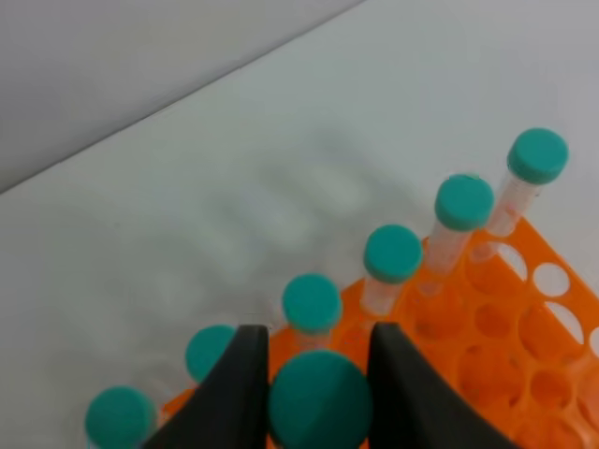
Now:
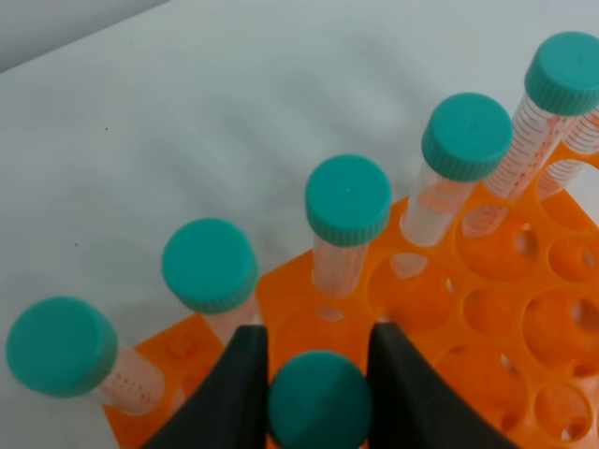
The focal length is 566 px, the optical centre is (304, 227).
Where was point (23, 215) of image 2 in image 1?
[49, 309]
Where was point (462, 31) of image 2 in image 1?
[405, 118]
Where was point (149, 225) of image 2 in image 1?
[154, 310]
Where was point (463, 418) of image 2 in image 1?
on the gripper
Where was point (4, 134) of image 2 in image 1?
[25, 238]
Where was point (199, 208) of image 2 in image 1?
[195, 291]
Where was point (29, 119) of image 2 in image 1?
[46, 223]
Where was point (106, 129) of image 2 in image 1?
[112, 228]
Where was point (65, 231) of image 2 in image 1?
[85, 320]
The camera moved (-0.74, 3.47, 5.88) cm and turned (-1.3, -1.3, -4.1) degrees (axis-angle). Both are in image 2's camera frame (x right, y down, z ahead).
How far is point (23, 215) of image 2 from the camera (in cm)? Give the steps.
Match in image 1: (49, 309)
Lens distortion: small
Without the rotation = (49, 309) rotated by (1.3, 1.3, 4.1) degrees = (60, 277)
Parallax in y = 277 - 215 = 62 px
Pixels from centre = 277 - 227 = 50 px
Depth = (focal length · move down - pixels from centre · move ahead) / parallax = (566 · 3.47 - 50 · 5.88) / 62 = (1964.02 - 294) / 62 = 1670.02 / 62 = 26.9 cm
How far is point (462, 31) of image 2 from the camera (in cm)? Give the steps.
Match in image 1: (405, 118)
Lens distortion: small
Without the rotation = (405, 118) rotated by (1.3, 1.3, 4.1) degrees = (427, 112)
Parallax in y = 112 - 31 = 81 px
Pixels from centre = 112 - 227 = -115 px
Depth = (focal length · move down - pixels from centre · move ahead) / parallax = (566 · 3.47 - (-115) · 5.88) / 81 = (1964.02 - (-676.2)) / 81 = 2640.22 / 81 = 32.6 cm
